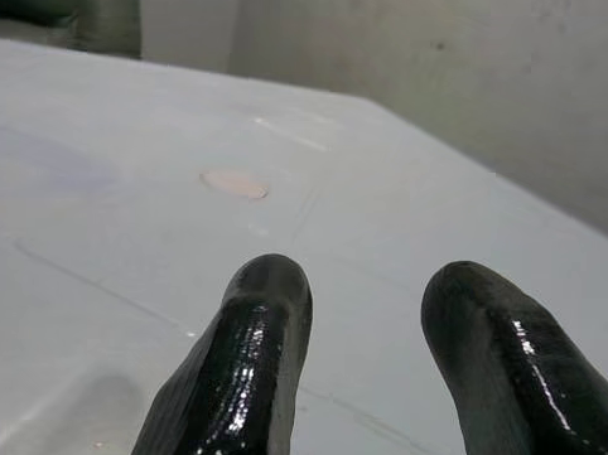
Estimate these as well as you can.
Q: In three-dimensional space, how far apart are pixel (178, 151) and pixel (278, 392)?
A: 38.2 centimeters
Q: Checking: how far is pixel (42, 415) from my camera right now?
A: 16.9 centimeters
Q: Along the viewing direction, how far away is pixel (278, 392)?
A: 6.4 centimeters
